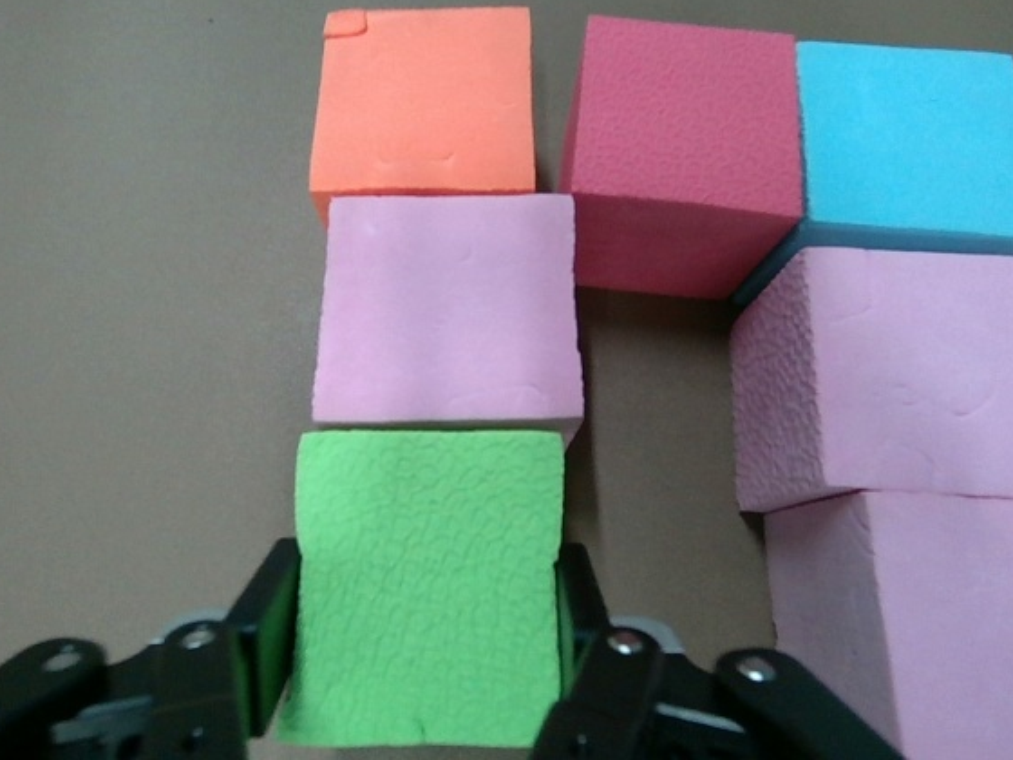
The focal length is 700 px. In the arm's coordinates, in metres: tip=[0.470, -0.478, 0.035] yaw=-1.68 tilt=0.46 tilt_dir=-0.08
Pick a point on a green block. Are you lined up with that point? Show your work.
Green block: pixel (424, 587)
Going straight down, the gripper lands at: (430, 598)
Error right in the picture ≈ 0.001 m
Error up in the picture ≈ 0.002 m
Picture right, in the arm's axes = (cos(yaw), sin(yaw)) = (cos(-1.68), sin(-1.68)) = (-0.109, -0.994)
Picture up, in the arm's axes = (-sin(yaw), cos(yaw)) = (0.994, -0.109)
Move = error right * picture right + error up * picture up = 0.001 * (-0.109, -0.994) + 0.002 * (0.994, -0.109) = (0.002, -0.001) m
New position = tip + move = (0.470, -0.478) + (0.002, -0.001) = (0.472, -0.479) m
Length of the move = sqrt(0.002^2 + (-0.001)^2) = 0.002 m
Lined up (within 0.02 m)? 0.002 < 0.02, so yes
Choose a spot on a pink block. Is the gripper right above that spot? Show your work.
Pink block: pixel (445, 306)
Going straight down, the gripper lands at: (430, 598)
Error right in the picture ≈ 0.005 m
Error up in the picture ≈ 0.066 m
Picture right, in the arm's axes = (cos(yaw), sin(yaw)) = (cos(-1.68), sin(-1.68)) = (-0.109, -0.994)
Picture up, in the arm's axes = (-sin(yaw), cos(yaw)) = (0.994, -0.109)
Move = error right * picture right + error up * picture up = 0.005 * (-0.109, -0.994) + 0.066 * (0.994, -0.109) = (0.065, -0.012) m
New position = tip + move = (0.470, -0.478) + (0.065, -0.012) = (0.535, -0.490) m
Length of the move = sqrt(0.065^2 + (-0.012)^2) = 0.066 m
Lined up (within 0.02 m)? 0.066 >= 0.02, so no
